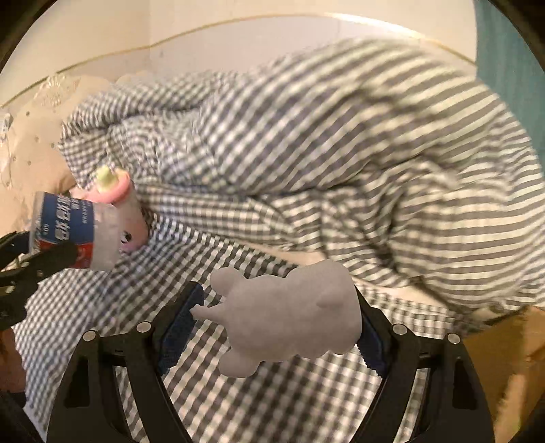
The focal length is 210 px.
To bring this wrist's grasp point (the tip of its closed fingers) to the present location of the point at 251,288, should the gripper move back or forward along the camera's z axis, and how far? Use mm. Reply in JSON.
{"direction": "back", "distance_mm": 36}

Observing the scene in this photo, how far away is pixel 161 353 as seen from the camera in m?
0.060

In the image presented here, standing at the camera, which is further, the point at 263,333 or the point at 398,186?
the point at 398,186

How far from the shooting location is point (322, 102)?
176mm

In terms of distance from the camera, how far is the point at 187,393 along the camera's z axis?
0.564ft

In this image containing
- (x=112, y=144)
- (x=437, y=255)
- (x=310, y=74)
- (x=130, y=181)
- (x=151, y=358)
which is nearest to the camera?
(x=151, y=358)

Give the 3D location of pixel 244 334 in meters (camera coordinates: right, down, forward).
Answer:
(-0.012, 0.045, 0.081)

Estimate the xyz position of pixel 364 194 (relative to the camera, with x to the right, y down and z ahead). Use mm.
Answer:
(116, -43, 245)

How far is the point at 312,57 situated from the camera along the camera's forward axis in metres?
0.165

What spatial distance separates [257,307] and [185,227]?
0.324 meters

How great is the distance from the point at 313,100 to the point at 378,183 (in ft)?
0.401

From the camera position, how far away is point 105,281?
271mm

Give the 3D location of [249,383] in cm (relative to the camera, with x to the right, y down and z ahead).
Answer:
(-2.6, 17.6, 19.2)

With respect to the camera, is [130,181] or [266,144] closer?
[266,144]

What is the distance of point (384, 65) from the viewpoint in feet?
0.472

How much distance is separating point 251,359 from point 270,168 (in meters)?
0.212

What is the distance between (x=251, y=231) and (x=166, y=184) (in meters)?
0.207

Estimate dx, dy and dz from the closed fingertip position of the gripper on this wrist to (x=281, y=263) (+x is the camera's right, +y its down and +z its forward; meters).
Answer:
(0.013, 0.016, 0.187)

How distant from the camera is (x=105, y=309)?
0.234m

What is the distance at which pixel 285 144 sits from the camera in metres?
0.220

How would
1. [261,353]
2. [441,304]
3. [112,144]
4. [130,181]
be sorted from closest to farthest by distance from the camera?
[261,353] → [441,304] → [130,181] → [112,144]

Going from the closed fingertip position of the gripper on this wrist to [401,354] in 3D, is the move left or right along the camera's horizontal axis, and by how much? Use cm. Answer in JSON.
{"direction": "right", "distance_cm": 4.4}

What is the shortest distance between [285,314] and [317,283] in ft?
0.060

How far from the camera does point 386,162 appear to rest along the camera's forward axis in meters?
0.203

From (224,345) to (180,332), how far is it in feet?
0.587

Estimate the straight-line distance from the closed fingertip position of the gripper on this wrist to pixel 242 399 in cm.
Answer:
16.4

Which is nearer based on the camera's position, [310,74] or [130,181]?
[310,74]
